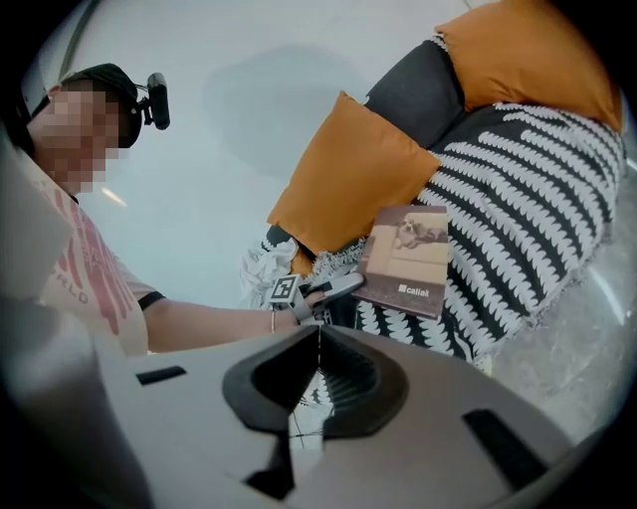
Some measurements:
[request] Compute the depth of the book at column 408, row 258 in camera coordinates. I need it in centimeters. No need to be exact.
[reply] 25 centimeters.
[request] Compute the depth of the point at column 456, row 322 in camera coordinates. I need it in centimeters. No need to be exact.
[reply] 20 centimeters.
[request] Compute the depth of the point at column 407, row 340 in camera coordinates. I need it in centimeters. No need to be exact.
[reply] 24 centimeters.
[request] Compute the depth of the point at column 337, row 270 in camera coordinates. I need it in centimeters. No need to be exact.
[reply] 46 centimeters.
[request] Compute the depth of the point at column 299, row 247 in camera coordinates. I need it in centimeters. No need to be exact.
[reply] 61 centimeters.
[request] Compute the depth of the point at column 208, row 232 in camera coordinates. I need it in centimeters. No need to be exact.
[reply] 65 centimeters.
